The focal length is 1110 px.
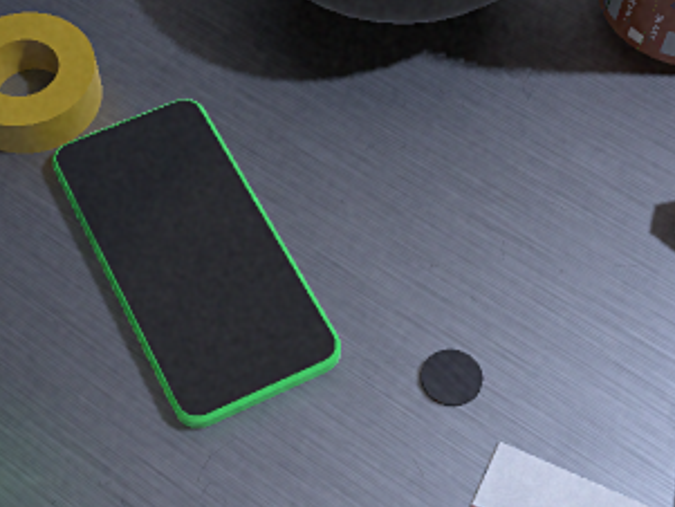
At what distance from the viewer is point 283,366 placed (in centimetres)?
42.8

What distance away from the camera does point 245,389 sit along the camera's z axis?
1.384 ft

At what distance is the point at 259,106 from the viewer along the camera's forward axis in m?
0.505

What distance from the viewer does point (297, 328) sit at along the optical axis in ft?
1.433

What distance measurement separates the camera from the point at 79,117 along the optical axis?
0.487m
